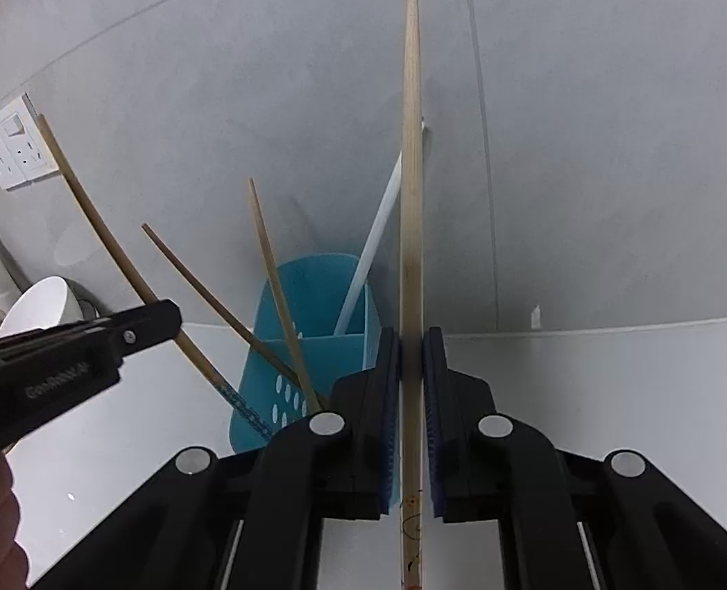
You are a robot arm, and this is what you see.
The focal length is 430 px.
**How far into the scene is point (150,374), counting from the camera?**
18 inches

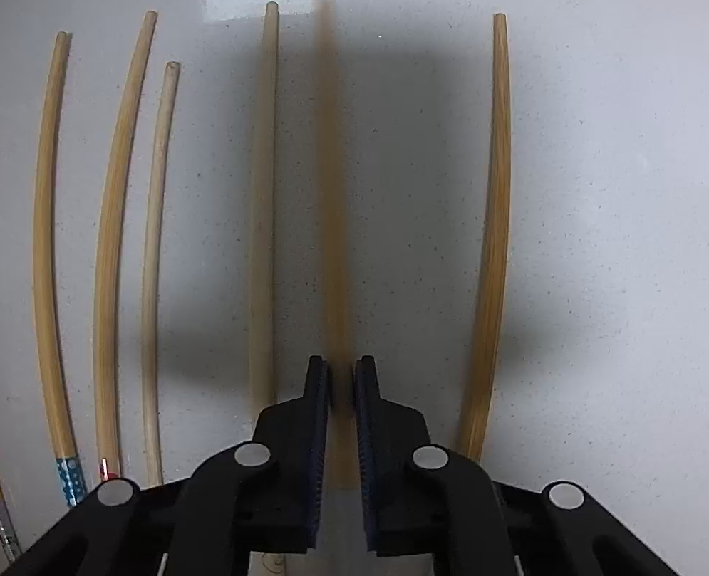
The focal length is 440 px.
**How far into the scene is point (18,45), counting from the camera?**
5 inches

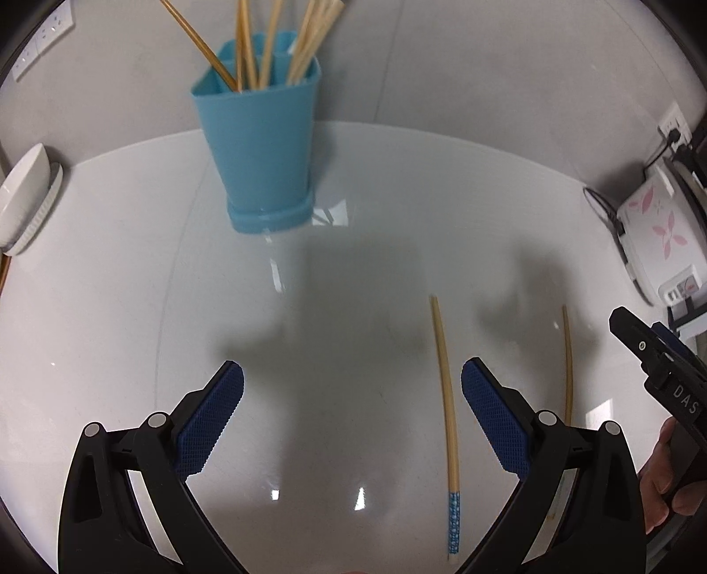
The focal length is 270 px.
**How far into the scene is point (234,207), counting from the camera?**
8 inches

